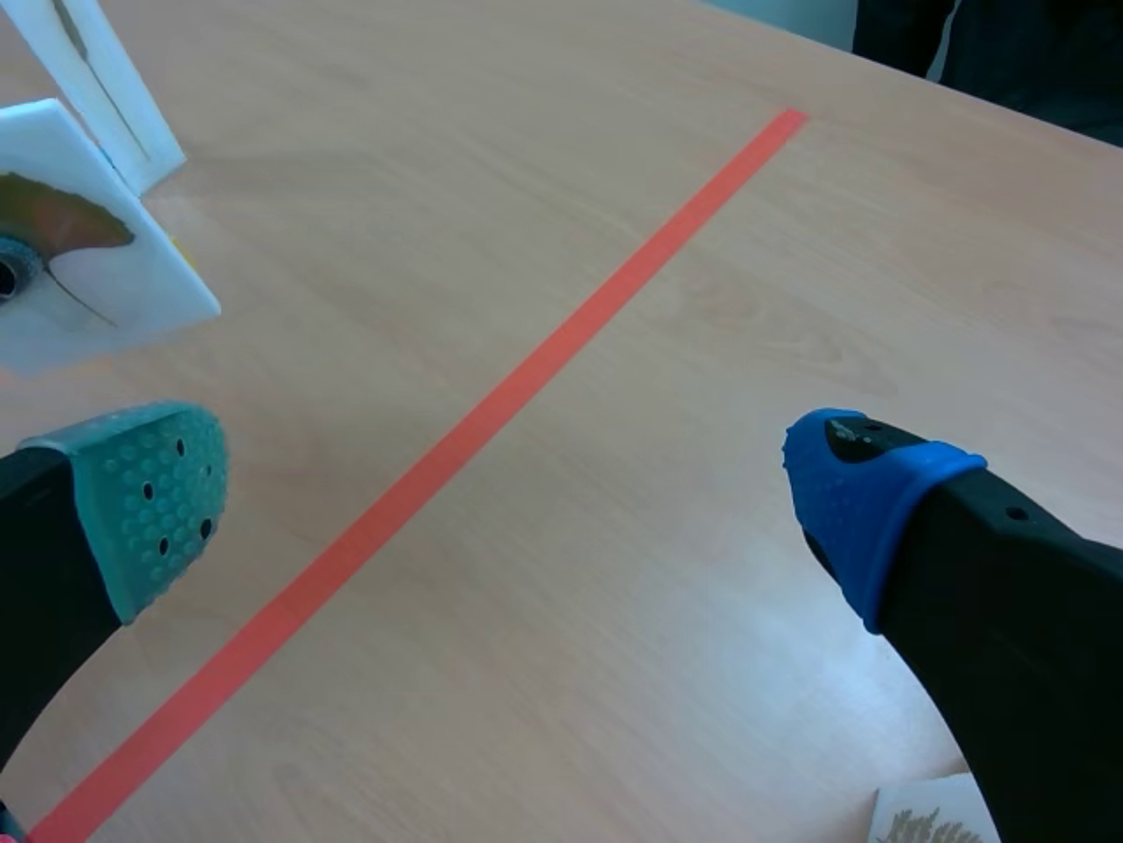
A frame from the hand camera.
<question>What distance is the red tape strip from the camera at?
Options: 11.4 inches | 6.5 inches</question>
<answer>11.4 inches</answer>
